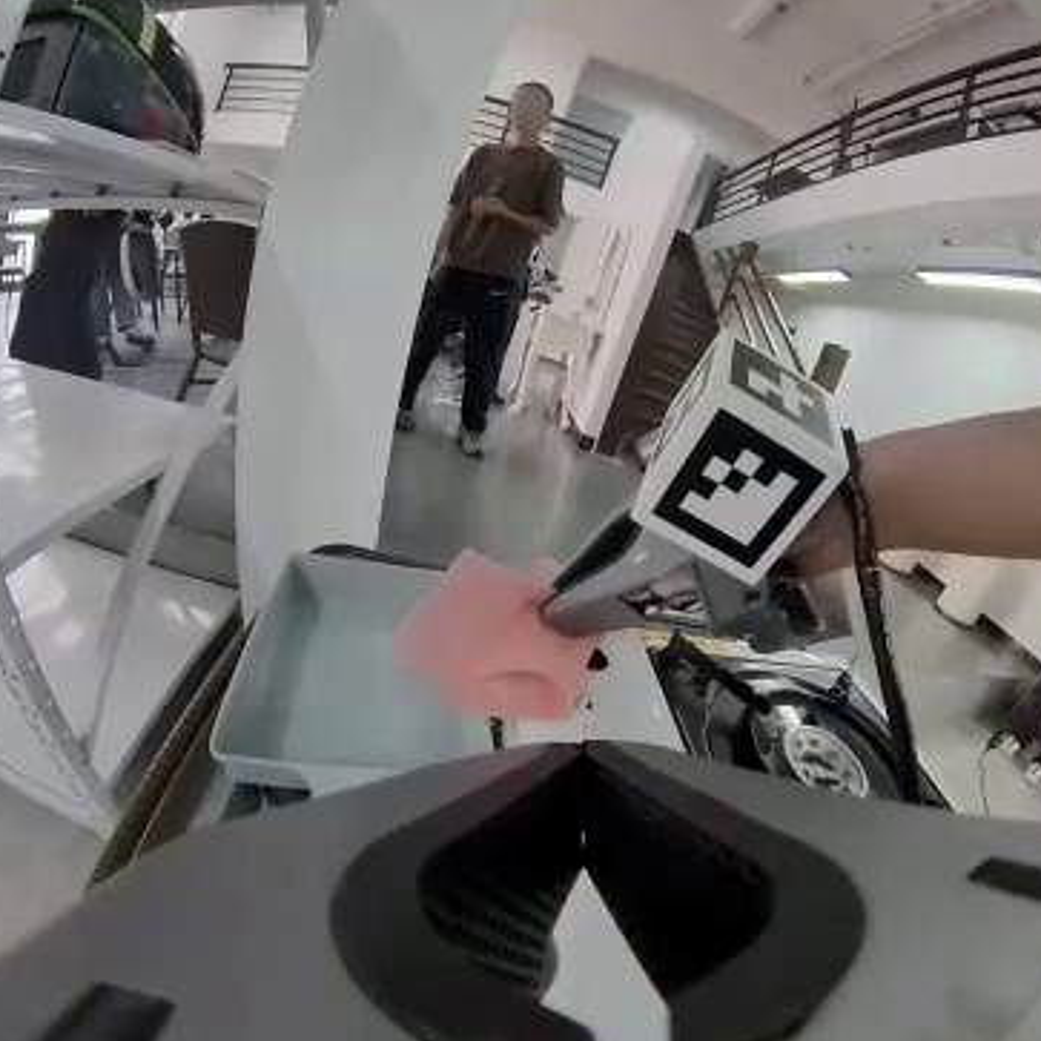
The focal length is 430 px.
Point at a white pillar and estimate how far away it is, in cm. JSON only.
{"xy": [431, 216], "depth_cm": 62.6}
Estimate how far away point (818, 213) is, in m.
2.864
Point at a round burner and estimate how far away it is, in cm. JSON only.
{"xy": [810, 747], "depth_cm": 26.2}
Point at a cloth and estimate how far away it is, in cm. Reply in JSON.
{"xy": [491, 640], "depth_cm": 25.3}
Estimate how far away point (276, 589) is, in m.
0.286
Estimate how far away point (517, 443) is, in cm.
252.0
